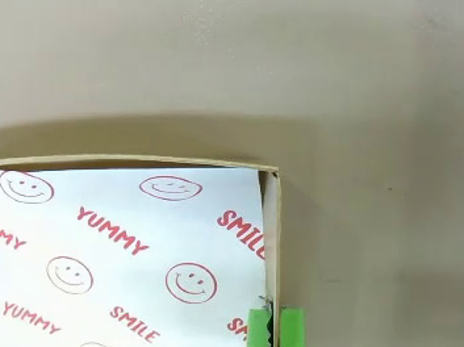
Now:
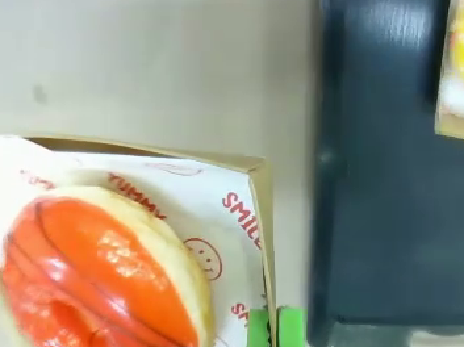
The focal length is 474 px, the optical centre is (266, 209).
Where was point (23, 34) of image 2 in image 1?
out of view
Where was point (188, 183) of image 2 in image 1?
moved
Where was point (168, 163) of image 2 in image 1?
moved
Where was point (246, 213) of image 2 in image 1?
moved
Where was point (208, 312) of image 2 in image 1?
moved
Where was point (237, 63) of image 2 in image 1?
out of view
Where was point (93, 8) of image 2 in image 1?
out of view
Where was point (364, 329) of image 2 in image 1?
out of view
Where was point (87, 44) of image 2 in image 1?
out of view
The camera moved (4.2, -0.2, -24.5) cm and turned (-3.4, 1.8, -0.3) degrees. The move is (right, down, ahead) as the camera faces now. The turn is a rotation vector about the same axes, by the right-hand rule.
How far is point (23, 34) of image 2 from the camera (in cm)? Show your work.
Match in image 1: out of view, so can't triangulate
Depth ≈ 32.4 cm
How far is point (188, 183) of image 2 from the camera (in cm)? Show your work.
Match in image 1: it moved, so can't triangulate
Depth ≈ 13.4 cm
